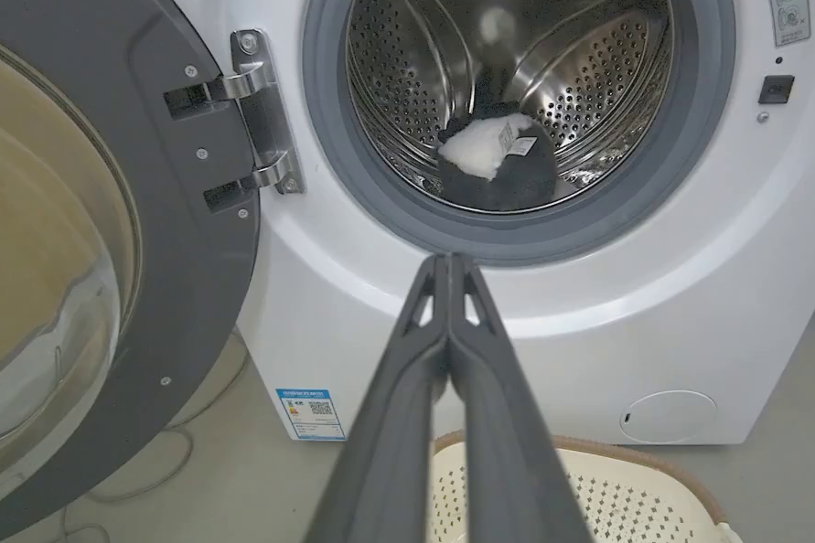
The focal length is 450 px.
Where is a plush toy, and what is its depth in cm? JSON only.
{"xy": [498, 163], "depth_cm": 49.6}
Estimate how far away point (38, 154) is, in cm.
21.1
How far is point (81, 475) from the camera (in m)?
0.35
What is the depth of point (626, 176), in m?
0.42
